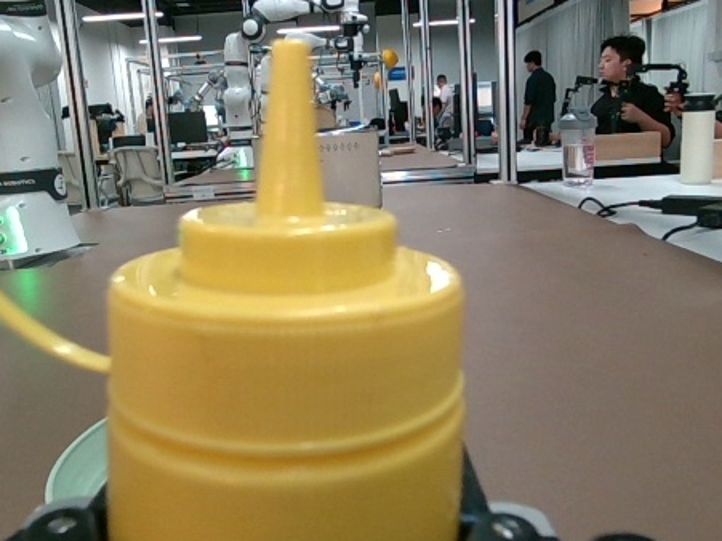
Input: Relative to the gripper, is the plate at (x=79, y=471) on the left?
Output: Yep
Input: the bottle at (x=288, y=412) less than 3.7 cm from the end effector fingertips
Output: Nope
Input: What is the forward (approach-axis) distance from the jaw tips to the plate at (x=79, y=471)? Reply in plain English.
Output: Projected onto the approach axis, the distance from the fingertips to the plate at (x=79, y=471) comes to 6.0 in.
